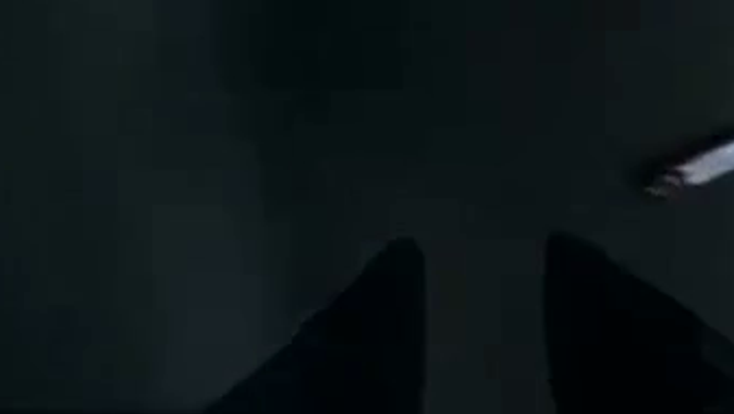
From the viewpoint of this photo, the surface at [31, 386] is 0.239 meters away.
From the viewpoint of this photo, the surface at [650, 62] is 0.235 meters away.
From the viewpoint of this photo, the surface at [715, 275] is 0.262 meters away.
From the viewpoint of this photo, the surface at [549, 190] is 0.244 meters away.
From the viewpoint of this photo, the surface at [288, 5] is 0.215 meters away.
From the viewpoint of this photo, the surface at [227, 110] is 0.222 meters away.
